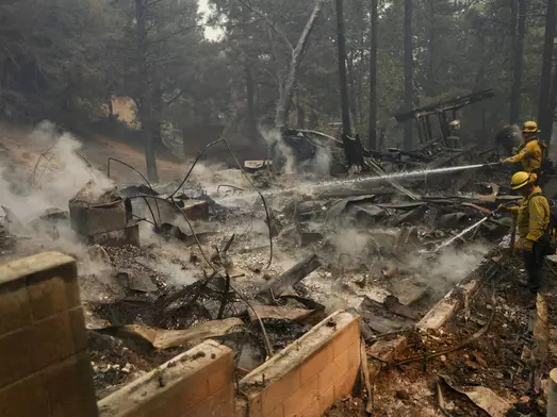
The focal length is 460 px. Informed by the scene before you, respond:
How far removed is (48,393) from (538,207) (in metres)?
7.13

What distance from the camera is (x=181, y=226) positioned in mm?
11132

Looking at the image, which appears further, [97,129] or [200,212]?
[97,129]

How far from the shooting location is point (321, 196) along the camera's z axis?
537 inches

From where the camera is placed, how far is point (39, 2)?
95.5 feet

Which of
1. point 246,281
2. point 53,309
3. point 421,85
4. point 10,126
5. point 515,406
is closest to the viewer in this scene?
point 53,309

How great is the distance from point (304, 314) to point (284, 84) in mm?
24929

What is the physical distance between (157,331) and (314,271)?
454 cm

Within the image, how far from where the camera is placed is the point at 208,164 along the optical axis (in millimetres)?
29979

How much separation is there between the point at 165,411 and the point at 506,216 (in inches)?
415

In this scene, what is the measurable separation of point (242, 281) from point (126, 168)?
73.6 feet

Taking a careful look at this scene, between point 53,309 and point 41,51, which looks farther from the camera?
point 41,51

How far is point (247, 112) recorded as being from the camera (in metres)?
35.0

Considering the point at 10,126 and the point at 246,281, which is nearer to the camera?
the point at 246,281

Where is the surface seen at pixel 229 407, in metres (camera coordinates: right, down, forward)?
(-0.38, 1.54, 3.57)

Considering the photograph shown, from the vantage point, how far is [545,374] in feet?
17.8

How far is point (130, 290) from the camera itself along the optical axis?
6.75 meters

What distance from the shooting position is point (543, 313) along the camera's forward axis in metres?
6.75

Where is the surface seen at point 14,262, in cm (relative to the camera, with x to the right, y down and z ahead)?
(-129, 26, 221)

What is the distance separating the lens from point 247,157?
106ft

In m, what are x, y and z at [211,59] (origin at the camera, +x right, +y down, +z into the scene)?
(-4.81, -10.70, 32.94)

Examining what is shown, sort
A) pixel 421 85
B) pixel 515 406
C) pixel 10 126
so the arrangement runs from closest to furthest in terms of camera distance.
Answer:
pixel 515 406, pixel 10 126, pixel 421 85

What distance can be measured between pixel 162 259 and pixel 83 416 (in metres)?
6.08
